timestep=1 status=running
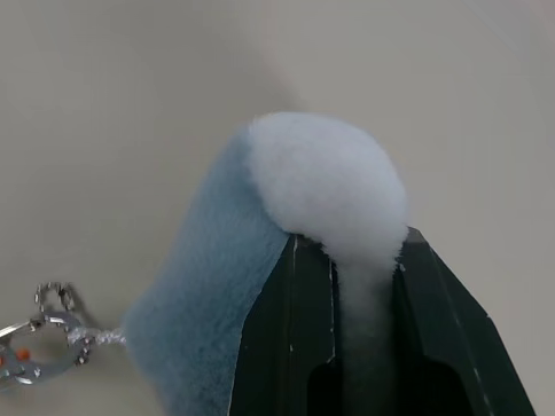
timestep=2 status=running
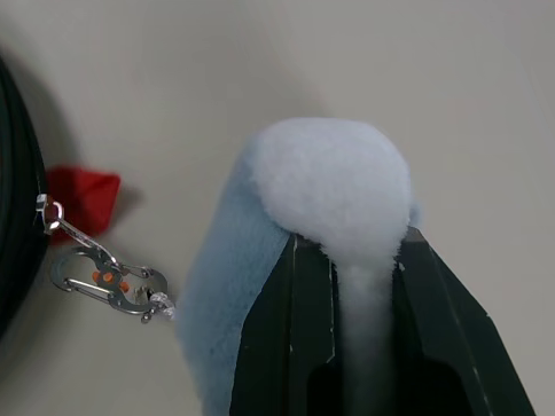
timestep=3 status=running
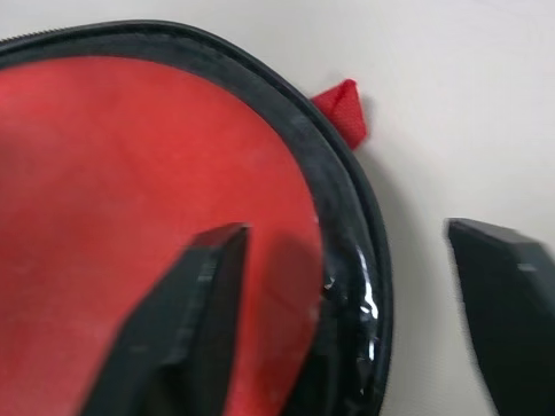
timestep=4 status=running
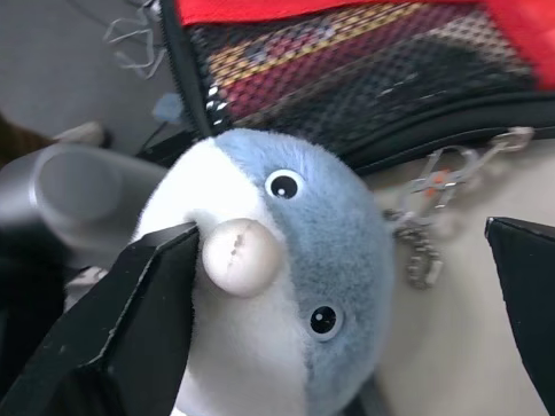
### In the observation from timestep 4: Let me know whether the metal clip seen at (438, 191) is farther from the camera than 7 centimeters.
yep

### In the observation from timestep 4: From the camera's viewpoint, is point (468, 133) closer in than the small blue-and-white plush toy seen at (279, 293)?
nope

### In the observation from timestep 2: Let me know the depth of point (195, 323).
Its depth is about 10.3 centimeters.

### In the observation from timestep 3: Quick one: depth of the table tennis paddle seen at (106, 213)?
Around 13.7 centimeters.

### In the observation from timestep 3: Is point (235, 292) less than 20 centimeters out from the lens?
yep

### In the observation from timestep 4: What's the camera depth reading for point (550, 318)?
Looks like 7.9 centimeters.

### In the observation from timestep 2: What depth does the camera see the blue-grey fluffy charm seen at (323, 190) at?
That's 8.4 centimeters.

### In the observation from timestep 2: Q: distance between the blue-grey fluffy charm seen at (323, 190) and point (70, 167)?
I'd say 10.4 centimeters.

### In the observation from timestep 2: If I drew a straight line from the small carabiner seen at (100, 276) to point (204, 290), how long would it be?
Close to 5.8 centimeters.

